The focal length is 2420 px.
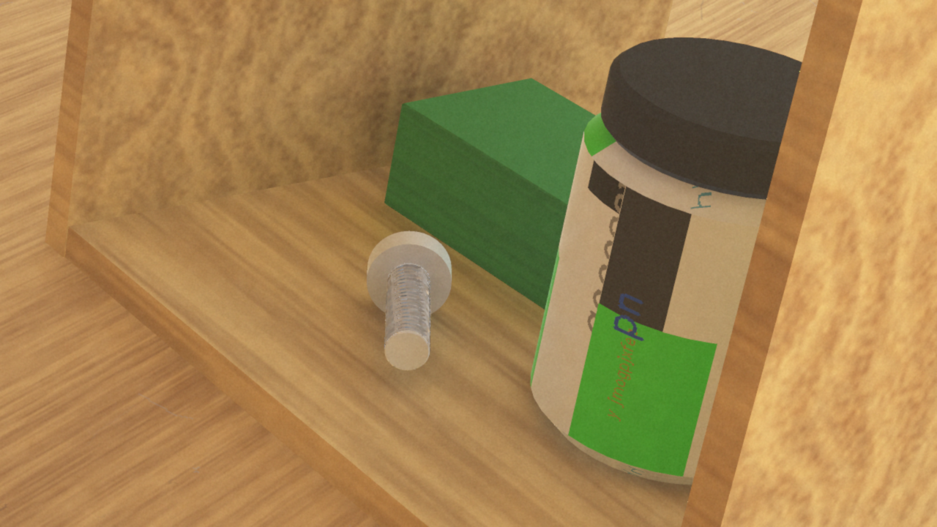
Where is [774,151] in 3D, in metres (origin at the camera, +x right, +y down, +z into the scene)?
(0.071, -0.026, 0.558)

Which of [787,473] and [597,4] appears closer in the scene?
[787,473]

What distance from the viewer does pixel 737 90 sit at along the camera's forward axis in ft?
1.914

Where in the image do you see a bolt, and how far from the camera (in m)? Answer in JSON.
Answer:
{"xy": [408, 293], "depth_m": 0.631}

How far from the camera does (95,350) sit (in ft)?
2.064

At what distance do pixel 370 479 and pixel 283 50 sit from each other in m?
0.159

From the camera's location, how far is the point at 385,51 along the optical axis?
0.715 meters

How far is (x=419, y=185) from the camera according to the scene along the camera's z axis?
0.701 m

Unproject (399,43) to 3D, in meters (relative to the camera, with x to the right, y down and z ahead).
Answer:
(-0.021, -0.065, 0.717)

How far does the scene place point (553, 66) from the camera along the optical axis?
767mm

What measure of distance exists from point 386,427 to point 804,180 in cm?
17.7

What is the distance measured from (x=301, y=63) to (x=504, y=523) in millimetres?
180

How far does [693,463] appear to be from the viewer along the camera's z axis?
0.593 m

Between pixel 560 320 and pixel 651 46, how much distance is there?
0.072m

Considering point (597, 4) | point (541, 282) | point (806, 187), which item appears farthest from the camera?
point (597, 4)

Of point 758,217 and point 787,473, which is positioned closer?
point 787,473

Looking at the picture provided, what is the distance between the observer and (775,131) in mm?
565

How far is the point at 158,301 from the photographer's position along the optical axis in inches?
25.13
